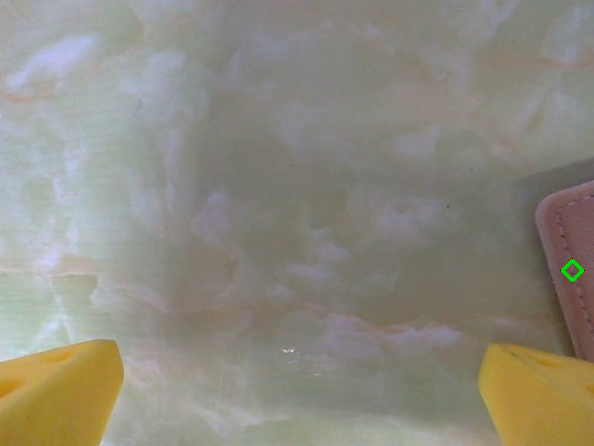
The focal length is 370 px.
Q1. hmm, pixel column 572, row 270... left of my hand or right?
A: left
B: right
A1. B

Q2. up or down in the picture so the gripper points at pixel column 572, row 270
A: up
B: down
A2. A

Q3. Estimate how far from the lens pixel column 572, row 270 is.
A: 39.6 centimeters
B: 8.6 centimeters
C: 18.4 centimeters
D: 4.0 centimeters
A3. B

